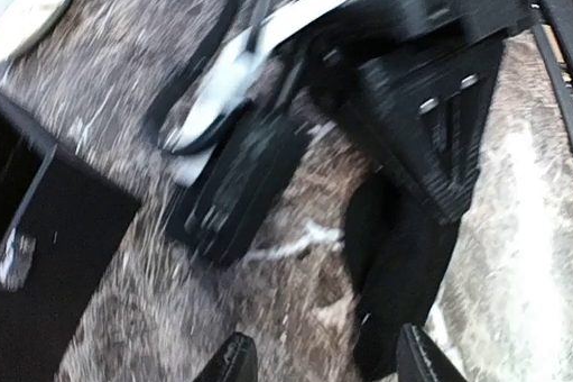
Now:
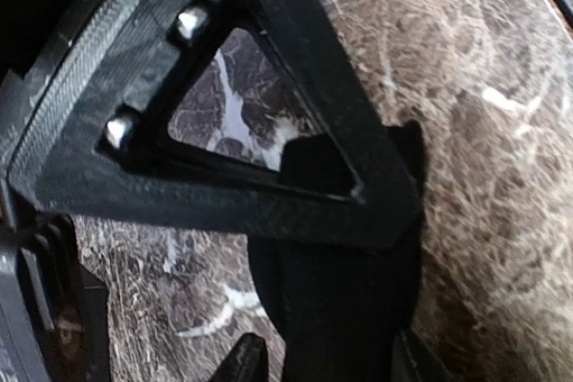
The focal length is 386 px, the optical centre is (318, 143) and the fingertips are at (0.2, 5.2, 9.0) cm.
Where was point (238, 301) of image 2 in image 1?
[318, 235]
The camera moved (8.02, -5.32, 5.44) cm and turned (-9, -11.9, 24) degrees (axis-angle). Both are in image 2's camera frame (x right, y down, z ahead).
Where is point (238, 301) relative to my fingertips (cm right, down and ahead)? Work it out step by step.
Same point in image 1: (318, 235)
Lens distortion: large, but it has little effect on this depth
With the camera's turn undone = (318, 235) rotated by (9, 11.9, -24) degrees = (422, 151)
Disparity in x = 422 - 238 = 184 px
Pixels from centre = 422 - 318 = 104 px
Depth = (focal length * move right - pixels from centre * move ahead) / disparity = (386 * 8.02 - 104 * 5.44) / 184 = (3095.72 - 565.76) / 184 = 2529.96 / 184 = 13.7 cm
Right of the camera ≈ -3.1 cm
Down from the camera ≈ 6.1 cm
From the fingertips = (right, down, depth) - fingertips = (-3.1, 6.1, 13.7) - (0.2, 5.2, 9.0) = (-3.3, 0.9, 4.7) cm
Would the fingertips close on that exact spot? no
